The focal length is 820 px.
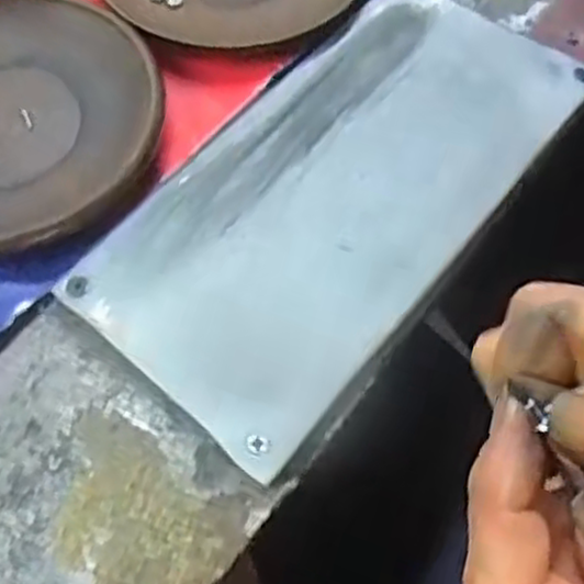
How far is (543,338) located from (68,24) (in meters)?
0.22

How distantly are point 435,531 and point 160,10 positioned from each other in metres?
0.26

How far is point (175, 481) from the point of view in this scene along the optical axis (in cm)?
25.1

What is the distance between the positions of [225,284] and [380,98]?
0.10m

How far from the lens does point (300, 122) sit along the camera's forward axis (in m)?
0.30

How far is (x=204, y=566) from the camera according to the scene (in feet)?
0.79

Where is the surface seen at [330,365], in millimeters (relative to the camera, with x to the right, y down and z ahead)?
(12, 23, 261)

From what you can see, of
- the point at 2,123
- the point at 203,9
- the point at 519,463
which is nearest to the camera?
the point at 519,463

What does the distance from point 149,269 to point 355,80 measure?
10.8 cm

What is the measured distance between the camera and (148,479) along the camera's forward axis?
9.87 inches

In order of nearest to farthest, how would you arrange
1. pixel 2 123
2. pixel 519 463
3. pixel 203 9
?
pixel 519 463
pixel 2 123
pixel 203 9

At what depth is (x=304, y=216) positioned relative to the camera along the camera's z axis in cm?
28.4

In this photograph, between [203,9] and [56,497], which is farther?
[203,9]

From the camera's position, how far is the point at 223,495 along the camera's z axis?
0.818 feet

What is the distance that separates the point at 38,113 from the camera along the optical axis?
302 mm

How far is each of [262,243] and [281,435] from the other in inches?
2.59

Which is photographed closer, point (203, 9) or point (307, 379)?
point (307, 379)

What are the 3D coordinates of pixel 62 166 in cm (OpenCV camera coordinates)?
(-8.4, -4.6, 29.3)

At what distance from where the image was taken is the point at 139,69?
0.30 meters

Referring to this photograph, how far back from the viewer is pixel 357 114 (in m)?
0.30

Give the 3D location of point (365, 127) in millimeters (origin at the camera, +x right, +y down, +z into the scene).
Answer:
(27, -60, 299)

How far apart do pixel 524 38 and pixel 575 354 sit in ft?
0.56

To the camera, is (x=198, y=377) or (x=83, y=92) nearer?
(x=198, y=377)
